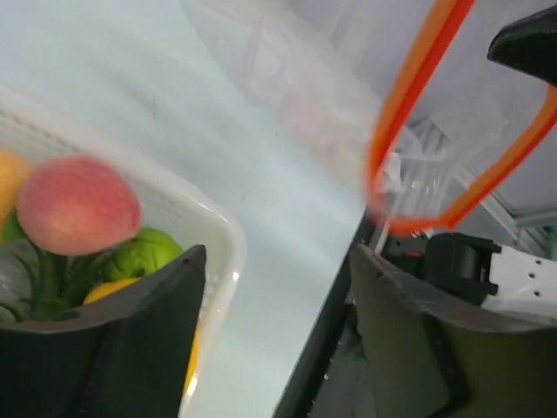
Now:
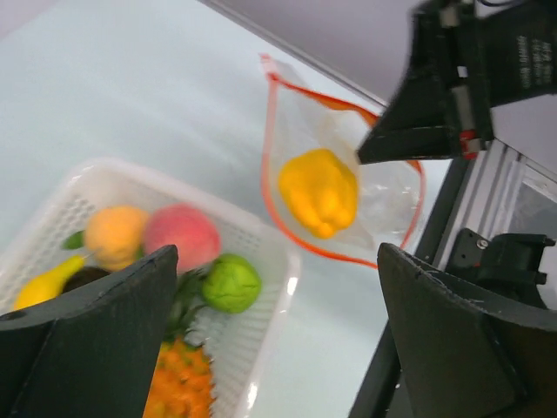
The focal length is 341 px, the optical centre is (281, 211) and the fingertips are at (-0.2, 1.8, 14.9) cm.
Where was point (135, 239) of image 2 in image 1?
[4, 201]
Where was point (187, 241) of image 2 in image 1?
[92, 212]
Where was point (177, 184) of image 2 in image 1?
[76, 125]
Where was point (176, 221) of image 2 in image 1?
[74, 182]
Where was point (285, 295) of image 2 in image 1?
[224, 290]
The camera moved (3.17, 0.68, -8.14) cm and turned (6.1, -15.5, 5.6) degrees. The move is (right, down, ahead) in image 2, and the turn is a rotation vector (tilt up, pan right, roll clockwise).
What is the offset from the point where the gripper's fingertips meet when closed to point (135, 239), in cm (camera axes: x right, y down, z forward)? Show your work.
Match in image 1: (4, 201)
Lens distortion: small
Without the rotation = (4, 201) rotated by (-6.1, 15.5, -5.6) degrees = (133, 255)
Disparity in y = 255 - 239 = 16 px
Pixels from centre = 255 - 211 = 44 px
Depth = (focal length × move down - pixels from centre × move ahead) / disparity = (341 × 0.68 - 44 × (-8.14)) / 16 = (231.88 - (-358.16)) / 16 = 590.04 / 16 = 36.9 cm
Right of the camera = (x - centre x) × depth / focal length = (135 - 281) × 36.9 / 341 = -15.8 cm
Down from the camera = (y - centre y) × depth / focal length = (239 - 211) × 36.9 / 341 = 3.0 cm
Offset = (right, down, depth) - fingertips = (-15.8, 3.0, 36.9) - (-0.2, 1.8, 14.9) = (-15.6, 1.2, 22.0) cm
Would the fingertips close on that exact spot? no
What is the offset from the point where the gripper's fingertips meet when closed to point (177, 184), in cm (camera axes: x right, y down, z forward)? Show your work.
Match in image 1: (76, 125)
Lens distortion: small
Without the rotation = (76, 125) rotated by (-6.1, 15.5, -5.6) degrees = (184, 184)
Disparity in x = 184 - 177 = 7 px, too small to triangulate
Depth by eye ≈ 36.9 cm
Right of the camera = (x - centre x) × depth / focal length = (177 - 281) × 36.9 / 341 = -11.3 cm
Down from the camera = (y - centre y) × depth / focal length = (184 - 211) × 36.9 / 341 = -2.9 cm
Offset = (right, down, depth) - fingertips = (-11.3, -2.9, 36.9) - (-0.2, 1.8, 14.9) = (-11.1, -4.7, 22.0) cm
Would the fingertips close on that exact spot? no
